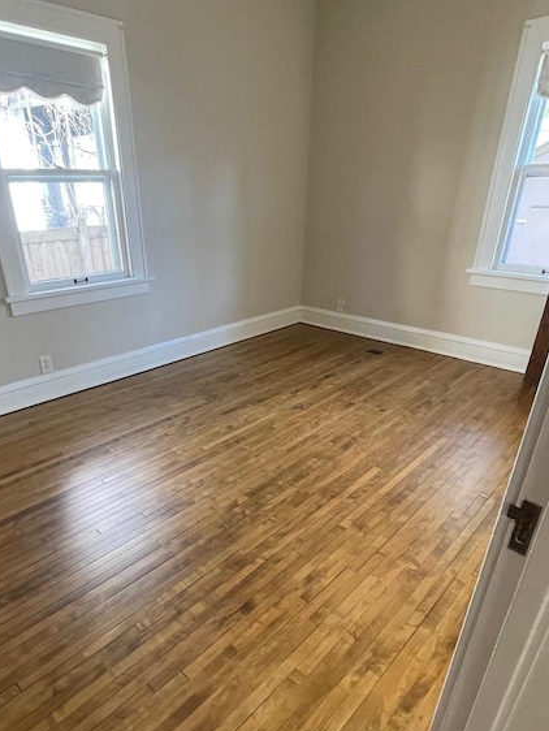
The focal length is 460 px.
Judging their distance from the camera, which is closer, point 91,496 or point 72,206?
point 91,496

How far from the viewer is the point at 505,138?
3648 mm

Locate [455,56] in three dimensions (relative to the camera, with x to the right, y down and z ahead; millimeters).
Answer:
(1286, -2195, 3754)

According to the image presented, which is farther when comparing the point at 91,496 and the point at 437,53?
the point at 437,53

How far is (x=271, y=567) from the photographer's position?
68.3 inches

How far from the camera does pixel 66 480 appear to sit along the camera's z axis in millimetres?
2227

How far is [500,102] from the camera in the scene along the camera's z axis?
143 inches

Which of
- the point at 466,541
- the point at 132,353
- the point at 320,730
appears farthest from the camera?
the point at 132,353

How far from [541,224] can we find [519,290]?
48 cm

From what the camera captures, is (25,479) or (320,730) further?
(25,479)

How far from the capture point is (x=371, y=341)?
4.56 metres

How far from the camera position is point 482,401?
3329 millimetres

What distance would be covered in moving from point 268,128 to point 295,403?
2.55 meters

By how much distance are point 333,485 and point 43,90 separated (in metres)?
2.80

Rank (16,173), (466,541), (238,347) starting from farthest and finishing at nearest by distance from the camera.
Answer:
(238,347)
(16,173)
(466,541)

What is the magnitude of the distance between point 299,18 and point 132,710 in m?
4.95

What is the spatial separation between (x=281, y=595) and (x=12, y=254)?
250 cm

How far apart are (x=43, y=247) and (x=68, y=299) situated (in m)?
0.35

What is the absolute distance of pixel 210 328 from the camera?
13.8 ft

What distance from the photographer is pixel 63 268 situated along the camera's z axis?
3.11 meters

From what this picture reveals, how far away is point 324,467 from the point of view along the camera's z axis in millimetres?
2427

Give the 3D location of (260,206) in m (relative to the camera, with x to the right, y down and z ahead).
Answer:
(-0.15, -1.41, 4.38)

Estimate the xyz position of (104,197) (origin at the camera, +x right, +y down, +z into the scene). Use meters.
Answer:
(-1.18, -1.14, 3.24)
